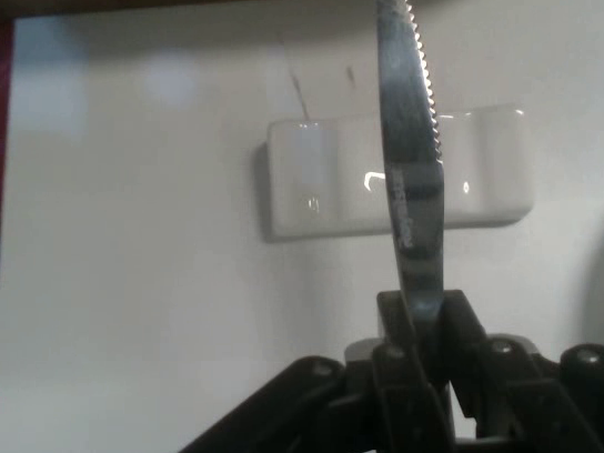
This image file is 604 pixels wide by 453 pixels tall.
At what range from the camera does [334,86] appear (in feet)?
0.961

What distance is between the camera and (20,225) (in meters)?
0.280

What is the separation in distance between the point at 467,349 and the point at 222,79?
19.0 centimetres

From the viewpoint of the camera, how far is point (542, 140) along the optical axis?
11.16 inches

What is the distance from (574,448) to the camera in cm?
9.8

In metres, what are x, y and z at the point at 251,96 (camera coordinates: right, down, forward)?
(-0.022, -0.057, 0.293)

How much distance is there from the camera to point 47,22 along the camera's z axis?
1.002 ft

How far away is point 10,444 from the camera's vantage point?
25.8cm

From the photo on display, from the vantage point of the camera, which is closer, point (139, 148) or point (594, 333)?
point (594, 333)

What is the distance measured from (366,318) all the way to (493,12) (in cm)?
14.9

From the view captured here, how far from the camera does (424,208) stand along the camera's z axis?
0.546ft

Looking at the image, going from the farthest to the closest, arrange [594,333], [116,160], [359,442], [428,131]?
[116,160], [594,333], [428,131], [359,442]

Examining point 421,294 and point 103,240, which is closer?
point 421,294

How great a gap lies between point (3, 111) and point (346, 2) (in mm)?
323

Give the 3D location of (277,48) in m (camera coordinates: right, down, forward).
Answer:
(-0.011, -0.080, 0.299)

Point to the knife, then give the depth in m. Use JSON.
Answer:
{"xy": [411, 162], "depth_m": 0.163}

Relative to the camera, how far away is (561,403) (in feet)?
0.360

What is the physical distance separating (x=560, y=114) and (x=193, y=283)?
16.9 cm
